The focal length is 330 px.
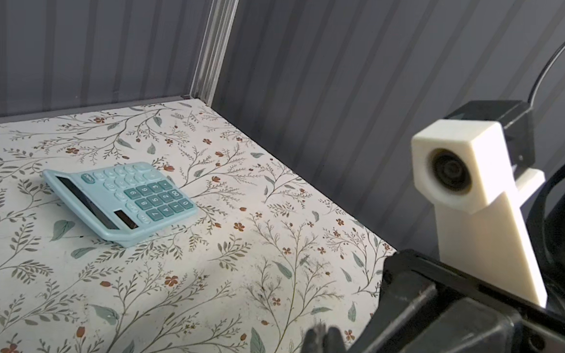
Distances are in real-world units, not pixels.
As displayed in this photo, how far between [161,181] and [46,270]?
0.171 metres

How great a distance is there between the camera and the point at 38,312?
33.4 cm

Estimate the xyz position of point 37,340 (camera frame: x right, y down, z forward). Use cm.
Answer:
(-20.9, 13.1, 31.8)

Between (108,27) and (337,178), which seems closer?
(108,27)

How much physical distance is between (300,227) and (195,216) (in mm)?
168

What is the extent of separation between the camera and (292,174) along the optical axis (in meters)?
0.669

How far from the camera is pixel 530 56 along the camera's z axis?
0.447 metres

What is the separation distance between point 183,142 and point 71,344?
357mm

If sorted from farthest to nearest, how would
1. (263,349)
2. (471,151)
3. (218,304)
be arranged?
1. (218,304)
2. (263,349)
3. (471,151)

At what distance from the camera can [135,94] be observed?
0.696 m

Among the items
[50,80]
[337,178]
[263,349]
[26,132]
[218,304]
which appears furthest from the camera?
[337,178]

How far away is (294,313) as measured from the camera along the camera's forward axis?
42.2cm

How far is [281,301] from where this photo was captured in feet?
1.407

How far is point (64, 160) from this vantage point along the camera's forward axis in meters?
0.490

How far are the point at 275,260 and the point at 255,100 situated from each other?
39.5 centimetres

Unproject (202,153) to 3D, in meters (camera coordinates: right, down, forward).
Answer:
(-0.140, -0.041, 0.618)

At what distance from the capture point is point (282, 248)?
1.646 feet

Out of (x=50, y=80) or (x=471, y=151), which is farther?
(x=50, y=80)

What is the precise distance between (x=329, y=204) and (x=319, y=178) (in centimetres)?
9.6

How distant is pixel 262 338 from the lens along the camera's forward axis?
0.385m

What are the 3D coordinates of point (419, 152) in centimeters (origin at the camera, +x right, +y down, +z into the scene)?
(6.3, -1.0, 14.1)

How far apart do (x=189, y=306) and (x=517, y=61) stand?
21.94 inches
